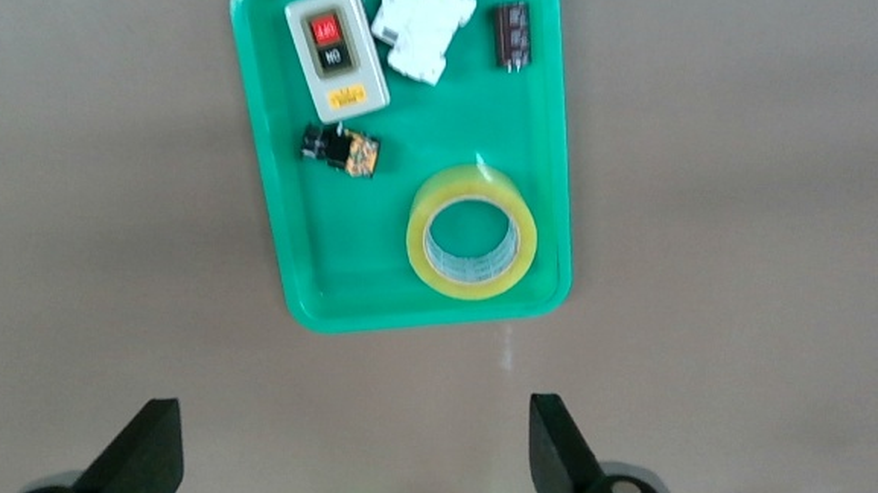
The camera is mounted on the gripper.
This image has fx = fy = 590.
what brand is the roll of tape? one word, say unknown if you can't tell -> Unknown
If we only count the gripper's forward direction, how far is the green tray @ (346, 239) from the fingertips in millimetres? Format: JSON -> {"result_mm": 396}
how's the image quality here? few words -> Slightly soft, evenly lit
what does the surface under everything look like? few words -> Plain greyish-brown, fairly smooth
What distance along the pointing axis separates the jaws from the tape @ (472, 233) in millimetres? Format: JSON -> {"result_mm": 389}
